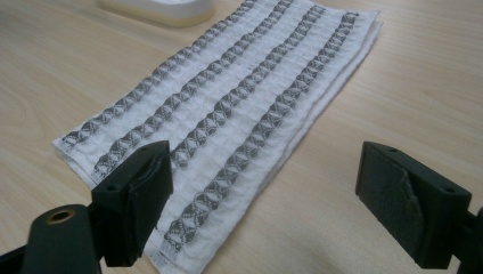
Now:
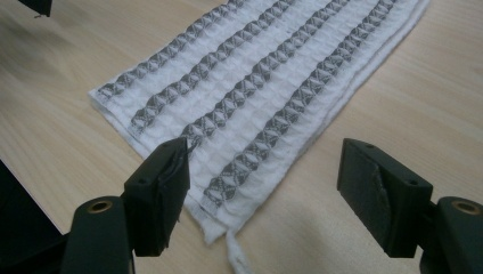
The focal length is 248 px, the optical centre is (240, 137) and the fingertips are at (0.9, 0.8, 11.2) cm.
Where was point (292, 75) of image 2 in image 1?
[252, 110]
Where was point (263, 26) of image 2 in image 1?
[225, 65]
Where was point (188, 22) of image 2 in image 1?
[155, 65]
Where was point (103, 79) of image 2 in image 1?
[69, 127]
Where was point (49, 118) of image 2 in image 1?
[11, 170]
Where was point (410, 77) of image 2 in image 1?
[366, 103]
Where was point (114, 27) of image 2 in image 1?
[84, 75]
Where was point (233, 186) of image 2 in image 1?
[193, 228]
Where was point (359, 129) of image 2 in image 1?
[320, 158]
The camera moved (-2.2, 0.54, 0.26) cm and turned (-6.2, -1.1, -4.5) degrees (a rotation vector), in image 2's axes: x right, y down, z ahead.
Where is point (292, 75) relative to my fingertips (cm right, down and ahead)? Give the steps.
Match in image 1: (252, 110)
Lens distortion: small
With the camera's turn undone = (252, 110) rotated by (6.2, 1.1, 4.5) degrees = (260, 84)
Shift in x = 260 - 292 = -32 px
Pixels from centre = 260 - 240 = 20 px
Depth = (focal length · move right - pixels from centre · move ahead) / shift = (248 · (-2.2) - 20 · 0.26) / (-32) = (-545.6 - 5.2) / (-32) = -550.8 / (-32) = 17.2 cm
Right of the camera = (x - centre x) · depth / focal length = (292 - 240) · 17.2 / 248 = 3.6 cm
Down from the camera = (y - centre y) · depth / focal length = (75 - 137) · 17.2 / 248 = -4.3 cm
Offset = (right, down, depth) - fingertips = (3.6, -4.3, 17.2) - (0.9, 0.8, 11.2) = (2.7, -5.1, 6.0) cm
Between the fingers? no
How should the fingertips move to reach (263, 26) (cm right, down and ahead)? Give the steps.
Match in image 1: (225, 65)
Lens distortion: small
With the camera's turn undone = (225, 65) rotated by (6.2, 1.1, 4.5) degrees = (236, 34)
Shift in x = 236 - 263 = -27 px
Pixels from centre = 236 - 240 = -4 px
Depth = (focal length · move right - pixels from centre · move ahead) / shift = (248 · (-2.2) - (-4) · 0.26) / (-27) = (-545.6 - (-1.04)) / (-27) = -544.56 / (-27) = 20.2 cm
Right of the camera = (x - centre x) · depth / focal length = (263 - 240) · 20.2 / 248 = 1.9 cm
Down from the camera = (y - centre y) · depth / focal length = (26 - 137) · 20.2 / 248 = -9.0 cm
Offset = (right, down, depth) - fingertips = (1.9, -9.0, 20.2) - (0.9, 0.8, 11.2) = (1.0, -9.8, 9.0) cm
Between the fingers? no
